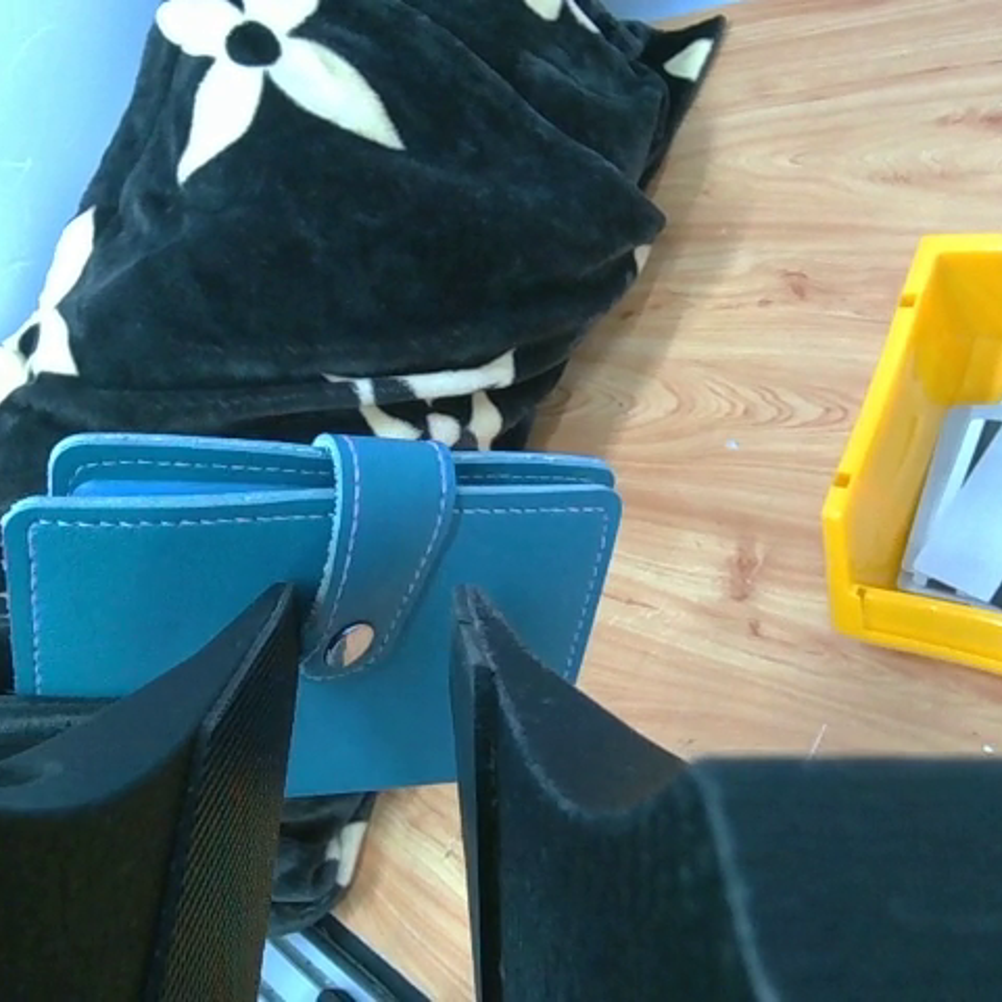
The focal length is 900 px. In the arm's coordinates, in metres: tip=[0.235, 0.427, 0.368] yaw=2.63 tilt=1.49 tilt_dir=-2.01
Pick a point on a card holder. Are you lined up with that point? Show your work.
Card holder: pixel (178, 522)
Where the gripper would land if lowered straight down: (377, 613)
Offset right in the image ≈ -0.011 m
Offset up in the image ≈ 0.005 m
Image right, in the arm's axes = (cos(yaw), sin(yaw)) = (cos(2.63), sin(2.63)) = (-0.872, 0.490)
Image up, in the arm's axes = (-sin(yaw), cos(yaw)) = (-0.490, -0.872)
Move = offset right * image right + offset up * image up = -0.011 * (-0.872, 0.490) + 0.005 * (-0.490, -0.872) = (0.007, -0.010) m
Target = tip + move = (0.235, 0.427) + (0.007, -0.010) = (0.242, 0.417) m
Distance to move = sqrt(0.007^2 + (-0.010)^2) = 0.012 m
Lined up (within 0.02 m)? 0.012 < 0.02, so yes
